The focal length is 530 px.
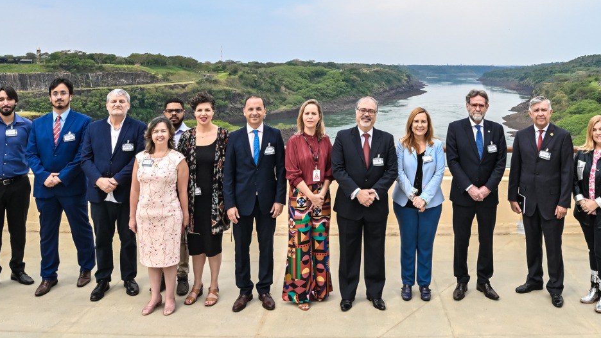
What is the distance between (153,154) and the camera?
12.5 ft

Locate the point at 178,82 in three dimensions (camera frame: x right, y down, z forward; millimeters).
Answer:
(-15302, -11150, 70595)

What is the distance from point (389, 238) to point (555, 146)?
2287 millimetres

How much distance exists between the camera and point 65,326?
3.76 meters

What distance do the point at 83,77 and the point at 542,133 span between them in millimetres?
77272

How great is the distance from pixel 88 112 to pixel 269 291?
49197 mm

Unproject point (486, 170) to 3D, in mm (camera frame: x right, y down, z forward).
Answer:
(1410, 15, 3843)

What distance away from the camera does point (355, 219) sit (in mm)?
3781

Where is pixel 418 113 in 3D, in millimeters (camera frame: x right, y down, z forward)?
(880, -411, 3837)

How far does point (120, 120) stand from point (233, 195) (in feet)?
3.51

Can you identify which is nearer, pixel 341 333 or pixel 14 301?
pixel 341 333

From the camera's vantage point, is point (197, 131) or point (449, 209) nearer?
point (197, 131)

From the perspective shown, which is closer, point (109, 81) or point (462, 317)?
point (462, 317)

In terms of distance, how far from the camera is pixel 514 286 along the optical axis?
410 centimetres

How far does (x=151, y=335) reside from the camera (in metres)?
3.54

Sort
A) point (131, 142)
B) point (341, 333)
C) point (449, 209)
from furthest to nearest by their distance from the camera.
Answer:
point (449, 209)
point (131, 142)
point (341, 333)

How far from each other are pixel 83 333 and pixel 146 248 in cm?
64

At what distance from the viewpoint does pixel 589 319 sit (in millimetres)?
3424

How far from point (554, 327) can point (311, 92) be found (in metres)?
74.8

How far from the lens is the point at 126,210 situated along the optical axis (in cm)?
424

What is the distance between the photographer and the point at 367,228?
3.84 metres

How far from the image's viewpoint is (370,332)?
339cm

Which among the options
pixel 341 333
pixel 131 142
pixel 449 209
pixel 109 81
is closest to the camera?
pixel 341 333
